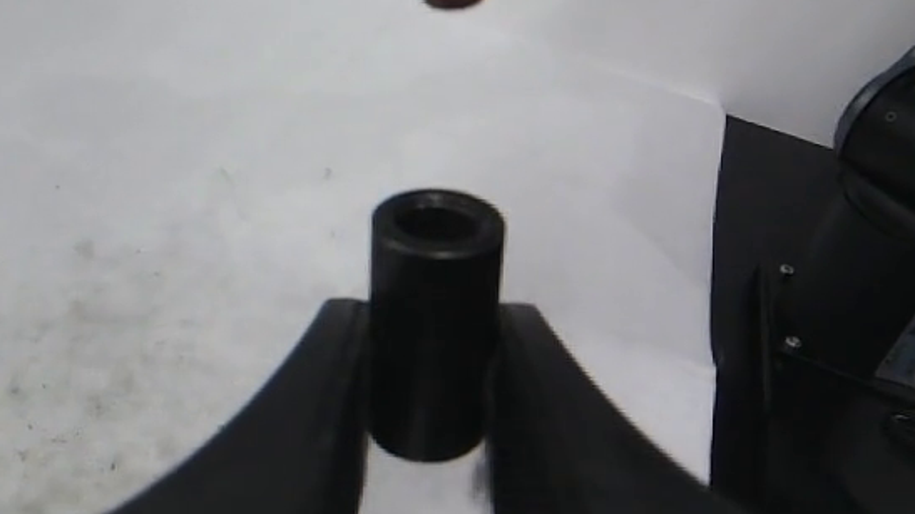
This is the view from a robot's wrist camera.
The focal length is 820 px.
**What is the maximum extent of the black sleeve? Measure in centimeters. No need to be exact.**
4

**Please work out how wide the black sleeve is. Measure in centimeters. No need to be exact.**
2

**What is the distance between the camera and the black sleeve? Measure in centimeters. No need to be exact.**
11

